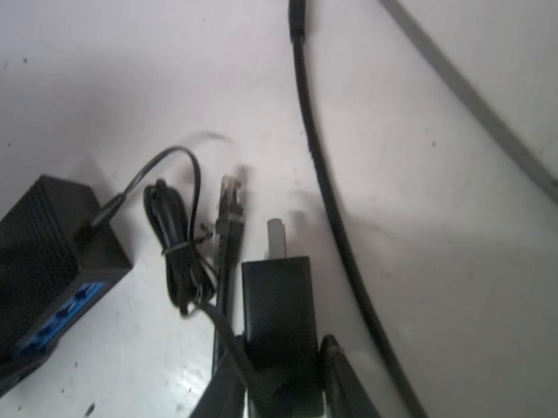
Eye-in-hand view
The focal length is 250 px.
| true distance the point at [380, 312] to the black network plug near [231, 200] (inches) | 3.4 |
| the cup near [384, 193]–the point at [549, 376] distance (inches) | Cup not found |
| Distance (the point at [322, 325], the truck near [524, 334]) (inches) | Not found |
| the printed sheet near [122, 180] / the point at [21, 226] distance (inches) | Printed sheet not found |
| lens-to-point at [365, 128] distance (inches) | 4.9 |
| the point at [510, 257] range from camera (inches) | 3.9 |
